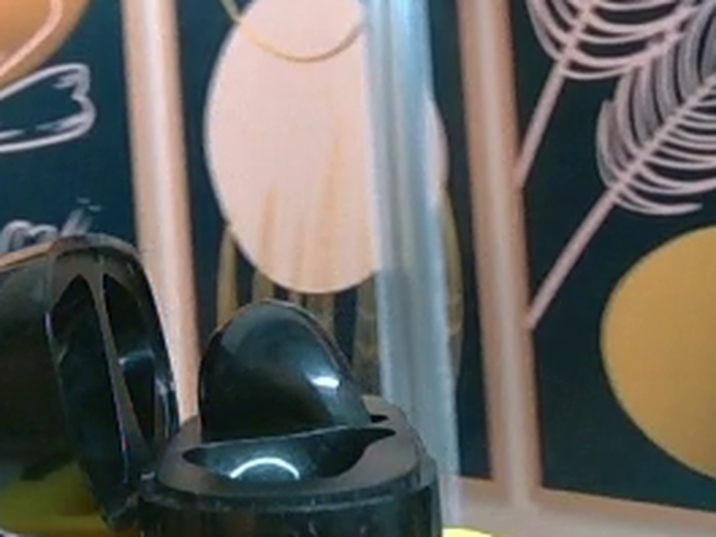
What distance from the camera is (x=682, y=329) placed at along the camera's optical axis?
2.604 ft

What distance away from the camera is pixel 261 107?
2.630 ft

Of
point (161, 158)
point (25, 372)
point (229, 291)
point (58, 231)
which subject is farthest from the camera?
point (229, 291)

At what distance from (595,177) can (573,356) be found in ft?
0.459

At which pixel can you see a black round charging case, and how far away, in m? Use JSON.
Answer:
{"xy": [291, 527], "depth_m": 0.066}

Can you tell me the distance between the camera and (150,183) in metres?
0.718

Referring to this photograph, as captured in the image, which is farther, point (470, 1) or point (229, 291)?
point (470, 1)

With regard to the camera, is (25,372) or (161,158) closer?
(25,372)

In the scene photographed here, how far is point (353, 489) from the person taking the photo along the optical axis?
68 mm

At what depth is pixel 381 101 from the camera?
903 millimetres

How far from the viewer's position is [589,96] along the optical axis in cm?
81.5

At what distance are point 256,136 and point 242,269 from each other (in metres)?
0.101

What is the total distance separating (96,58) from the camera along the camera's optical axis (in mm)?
682

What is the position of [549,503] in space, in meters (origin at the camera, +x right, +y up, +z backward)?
(0.150, -0.185, -0.876)

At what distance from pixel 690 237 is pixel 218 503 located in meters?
0.755

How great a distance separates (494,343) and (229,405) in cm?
81.9

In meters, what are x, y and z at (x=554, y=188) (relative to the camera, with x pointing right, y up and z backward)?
(0.152, 0.063, -0.844)

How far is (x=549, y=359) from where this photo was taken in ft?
2.831
